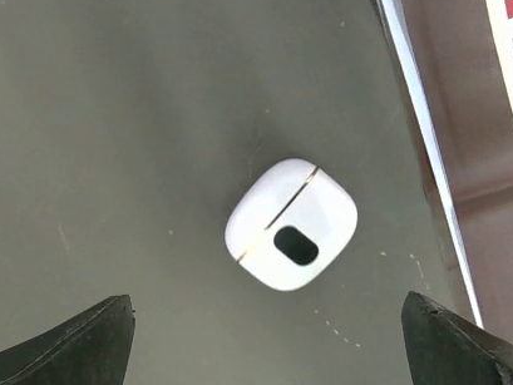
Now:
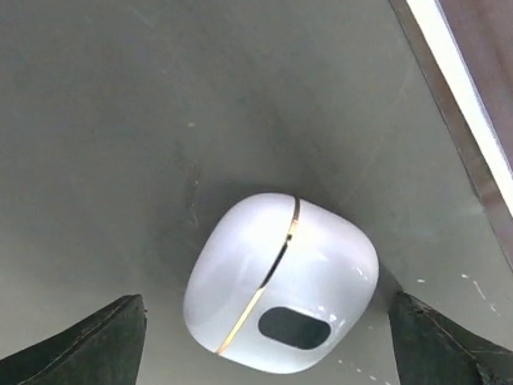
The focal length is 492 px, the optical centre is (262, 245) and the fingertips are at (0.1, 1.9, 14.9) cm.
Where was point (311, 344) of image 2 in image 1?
[304, 261]
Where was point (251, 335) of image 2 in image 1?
[267, 245]
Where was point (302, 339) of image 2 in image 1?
[299, 255]
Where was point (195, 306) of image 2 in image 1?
[233, 225]
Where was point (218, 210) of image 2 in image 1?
[267, 163]
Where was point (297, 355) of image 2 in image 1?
[292, 269]
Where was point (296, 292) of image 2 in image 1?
[303, 220]
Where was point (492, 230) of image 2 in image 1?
[432, 225]
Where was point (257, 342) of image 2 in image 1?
[269, 252]
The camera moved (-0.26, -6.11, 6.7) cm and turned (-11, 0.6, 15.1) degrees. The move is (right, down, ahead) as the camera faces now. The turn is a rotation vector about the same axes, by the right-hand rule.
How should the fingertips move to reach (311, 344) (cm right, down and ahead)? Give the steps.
In image 1: (304, 261)
Lens distortion: small
With the camera's turn undone = (304, 261) rotated by (11, -0.6, -15.1) degrees = (290, 156)
Parallax in y = 156 - 344 = -188 px
Pixels from centre = 156 - 245 = -89 px
Depth = (focal length × move down - pixels from centre × move ahead) / parallax = (492 × (-6.11) - (-89) × 6.7) / (-188) = (-3006.12 - (-596.3)) / (-188) = -2409.82 / (-188) = 12.8 cm
Right of the camera = (x - centre x) × depth / focal length = (311 - 262) × 12.8 / 492 = 1.3 cm
Down from the camera = (y - centre y) × depth / focal length = (344 - 245) × 12.8 / 492 = 2.6 cm
Offset = (right, down, depth) - fingertips = (1.3, 2.6, 12.8) - (0.1, 1.9, 14.9) = (1.2, 0.7, -2.1) cm
Between the fingers? maybe
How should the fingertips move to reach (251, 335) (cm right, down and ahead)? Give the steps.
In image 1: (267, 245)
Lens distortion: small
With the camera's turn undone = (267, 245) rotated by (11, -0.6, -15.1) degrees = (249, 150)
Parallax in y = 150 - 335 = -185 px
Pixels from centre = 150 - 245 = -95 px
Depth = (focal length × move down - pixels from centre × move ahead) / parallax = (492 × (-6.11) - (-95) × 6.7) / (-185) = (-3006.12 - (-636.5)) / (-185) = -2369.62 / (-185) = 12.8 cm
Right of the camera = (x - centre x) × depth / focal length = (251 - 262) × 12.8 / 492 = -0.3 cm
Down from the camera = (y - centre y) × depth / focal length = (335 - 245) × 12.8 / 492 = 2.3 cm
Offset = (right, down, depth) - fingertips = (-0.3, 2.3, 12.8) - (0.1, 1.9, 14.9) = (-0.4, 0.4, -2.1) cm
Between the fingers? maybe
